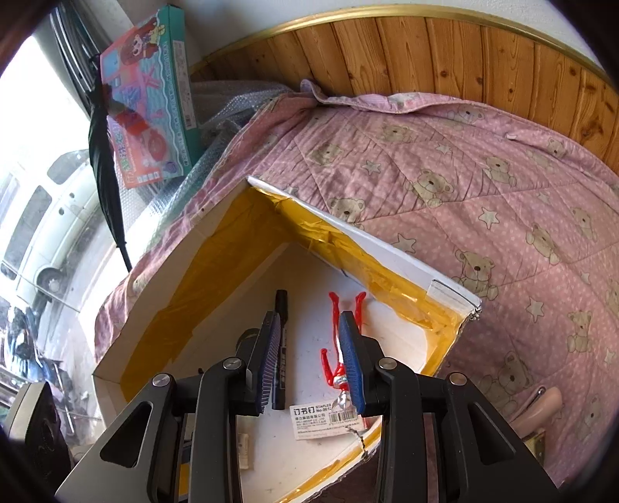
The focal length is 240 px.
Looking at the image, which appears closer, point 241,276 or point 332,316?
point 332,316

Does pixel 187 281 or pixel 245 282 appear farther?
pixel 245 282

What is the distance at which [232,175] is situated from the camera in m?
0.454

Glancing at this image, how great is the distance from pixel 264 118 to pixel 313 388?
465 millimetres

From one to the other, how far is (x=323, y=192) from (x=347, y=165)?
61mm

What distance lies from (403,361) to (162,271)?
0.826 ft

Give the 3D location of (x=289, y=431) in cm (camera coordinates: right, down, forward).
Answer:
(-1.7, 18.1, 19.8)

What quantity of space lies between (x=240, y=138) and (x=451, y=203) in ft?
1.324

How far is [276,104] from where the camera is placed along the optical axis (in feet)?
1.328

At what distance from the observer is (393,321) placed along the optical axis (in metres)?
0.224

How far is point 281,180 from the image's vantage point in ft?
1.171

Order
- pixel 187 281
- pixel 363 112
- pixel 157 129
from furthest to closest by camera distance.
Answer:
pixel 157 129, pixel 363 112, pixel 187 281

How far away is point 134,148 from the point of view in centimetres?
48.2

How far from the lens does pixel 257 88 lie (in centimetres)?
45.1

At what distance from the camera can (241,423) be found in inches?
8.52

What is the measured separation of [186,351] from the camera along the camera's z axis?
271mm

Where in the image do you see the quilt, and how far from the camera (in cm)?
(483,193), 24.5 cm

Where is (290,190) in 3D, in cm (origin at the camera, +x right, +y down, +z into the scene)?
(-2.3, -9.7, 33.9)
